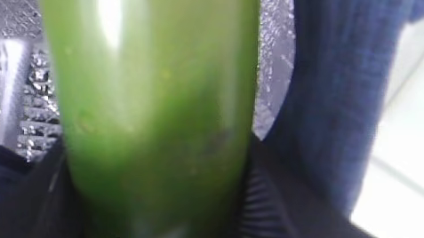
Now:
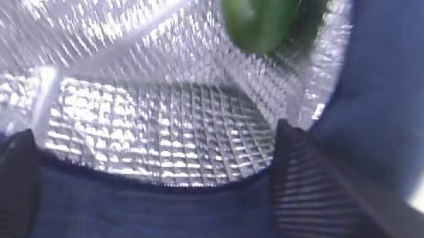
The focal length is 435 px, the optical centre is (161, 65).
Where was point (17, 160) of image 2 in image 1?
on the gripper
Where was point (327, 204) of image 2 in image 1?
on the gripper
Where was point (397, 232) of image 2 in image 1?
on the gripper
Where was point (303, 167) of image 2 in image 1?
on the gripper
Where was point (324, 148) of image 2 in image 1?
on the gripper
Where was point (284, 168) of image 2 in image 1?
on the gripper
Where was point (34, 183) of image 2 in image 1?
on the gripper
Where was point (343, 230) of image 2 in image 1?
on the gripper
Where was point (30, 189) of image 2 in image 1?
on the gripper
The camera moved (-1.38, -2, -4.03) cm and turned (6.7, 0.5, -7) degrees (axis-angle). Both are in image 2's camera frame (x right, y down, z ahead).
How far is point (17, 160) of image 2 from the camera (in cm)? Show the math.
In image 1: it moves with the camera, so can't triangulate
Depth by eye ≈ 10.2 cm
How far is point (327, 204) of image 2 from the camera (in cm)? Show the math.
In image 1: it moves with the camera, so can't triangulate
Depth by eye ≈ 8.9 cm
